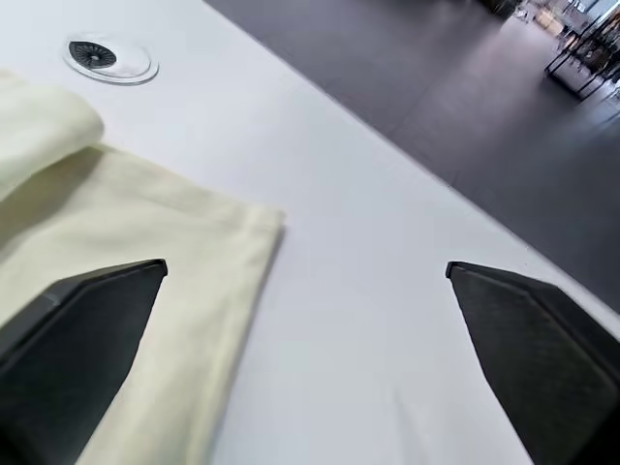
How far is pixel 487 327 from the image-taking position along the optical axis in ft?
0.26

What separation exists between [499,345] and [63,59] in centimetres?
28.4

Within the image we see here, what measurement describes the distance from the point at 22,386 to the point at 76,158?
0.498 ft

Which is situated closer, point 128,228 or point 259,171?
point 128,228

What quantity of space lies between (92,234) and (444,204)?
26.8 centimetres

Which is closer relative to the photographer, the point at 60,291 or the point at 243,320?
the point at 60,291

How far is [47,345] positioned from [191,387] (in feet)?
0.27

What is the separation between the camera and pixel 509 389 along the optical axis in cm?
7.0

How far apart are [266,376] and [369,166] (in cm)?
19.6

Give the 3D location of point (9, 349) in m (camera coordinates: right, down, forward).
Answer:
(-0.050, 0.017, 0.048)

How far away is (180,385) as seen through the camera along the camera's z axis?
12.4 centimetres

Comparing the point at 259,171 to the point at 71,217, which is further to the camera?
the point at 259,171

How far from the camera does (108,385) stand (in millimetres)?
73

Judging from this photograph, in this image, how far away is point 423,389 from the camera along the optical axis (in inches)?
6.69

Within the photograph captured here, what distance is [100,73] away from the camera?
19.7 centimetres

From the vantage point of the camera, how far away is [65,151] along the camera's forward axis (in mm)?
151

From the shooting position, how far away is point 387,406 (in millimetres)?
157

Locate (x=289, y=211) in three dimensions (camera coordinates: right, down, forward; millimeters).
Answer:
(-14, -25, 199)

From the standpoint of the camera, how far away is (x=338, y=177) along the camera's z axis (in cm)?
23.8

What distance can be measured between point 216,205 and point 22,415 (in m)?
0.14

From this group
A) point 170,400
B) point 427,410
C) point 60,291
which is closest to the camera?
point 60,291

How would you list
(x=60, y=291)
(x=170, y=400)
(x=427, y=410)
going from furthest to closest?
(x=427, y=410) → (x=170, y=400) → (x=60, y=291)

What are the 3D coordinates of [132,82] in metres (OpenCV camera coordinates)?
(-0.124, -0.116, 0.205)
